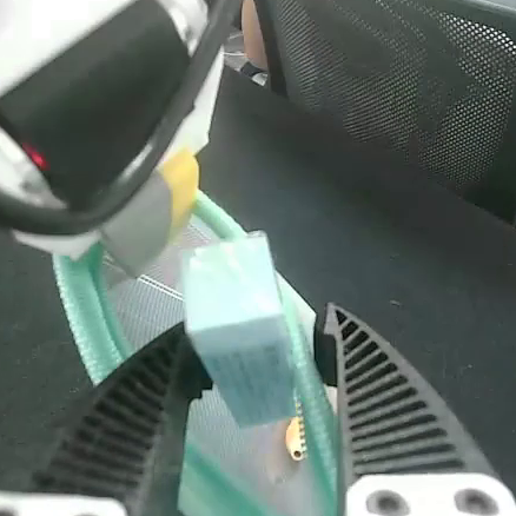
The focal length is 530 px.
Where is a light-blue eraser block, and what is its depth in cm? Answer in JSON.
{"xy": [236, 329], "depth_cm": 11.2}
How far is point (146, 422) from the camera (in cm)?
9.6
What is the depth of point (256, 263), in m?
0.119
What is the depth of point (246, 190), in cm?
40.9
